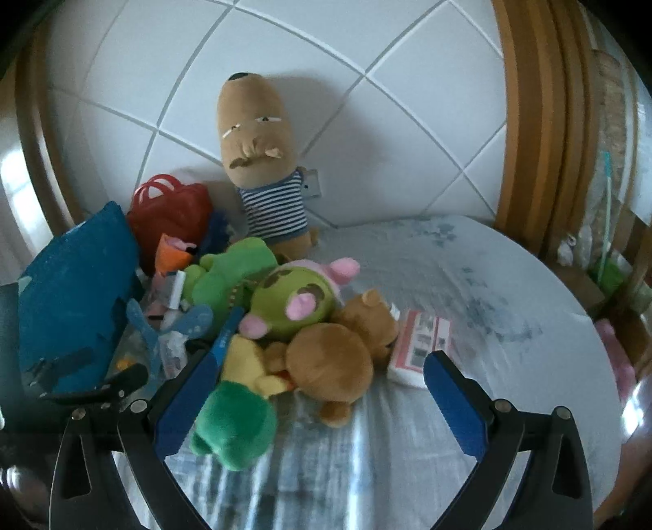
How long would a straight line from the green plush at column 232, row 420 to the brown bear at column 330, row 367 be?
approximately 13.9 centimetres

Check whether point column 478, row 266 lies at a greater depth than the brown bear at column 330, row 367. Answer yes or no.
yes

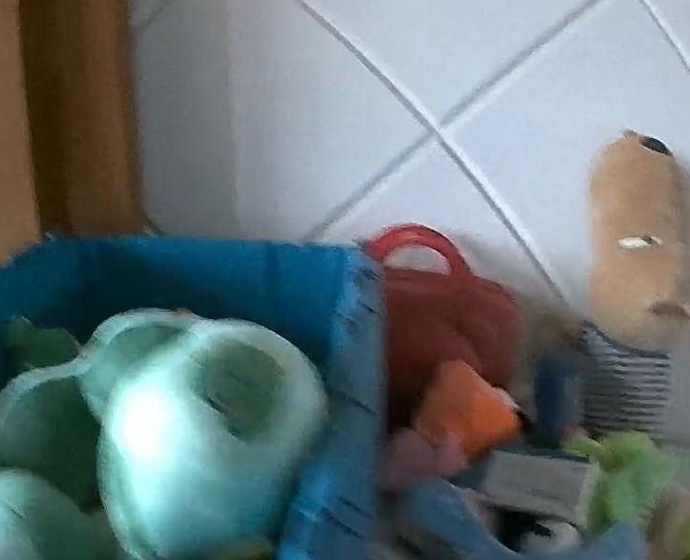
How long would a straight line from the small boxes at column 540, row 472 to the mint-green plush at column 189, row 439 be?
approximately 45.4 centimetres

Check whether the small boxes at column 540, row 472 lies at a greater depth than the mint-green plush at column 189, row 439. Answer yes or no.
yes

